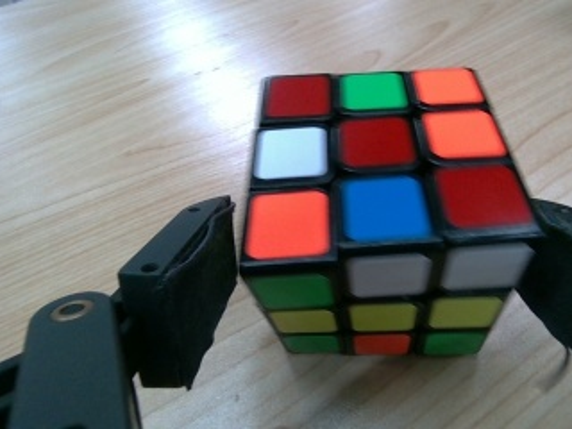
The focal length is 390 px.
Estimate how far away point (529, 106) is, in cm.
17.4
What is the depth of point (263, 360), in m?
0.115
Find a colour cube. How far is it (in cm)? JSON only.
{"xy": [390, 227], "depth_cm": 6.6}
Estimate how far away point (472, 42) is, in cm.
21.2
